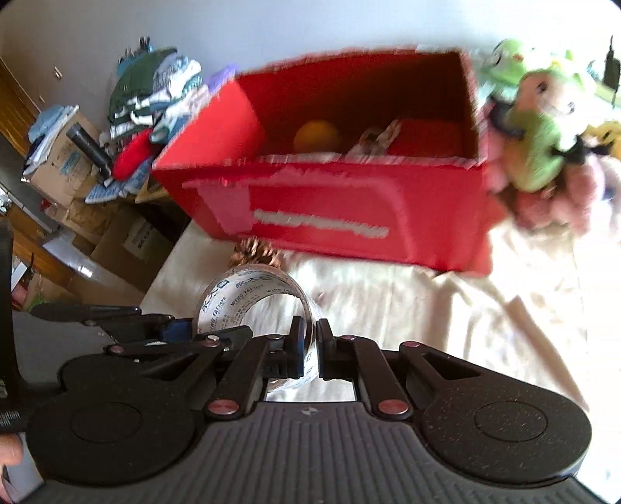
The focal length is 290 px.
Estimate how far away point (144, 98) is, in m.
0.576
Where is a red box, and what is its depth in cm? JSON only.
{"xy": [412, 205], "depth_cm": 18.0}
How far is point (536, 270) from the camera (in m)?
0.208
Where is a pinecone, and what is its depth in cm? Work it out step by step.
Position in the image: (251, 251)
Edge pixels: (233, 251), (278, 252)
Size in the image = √((278 - 233)² + (252 - 251)²) = 45 px
Physical size ≈ 4.4 cm
Distance = focal length · physical size / size in the image = 290 · 4.4 / 45 = 28.4 cm
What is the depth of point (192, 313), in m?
0.307
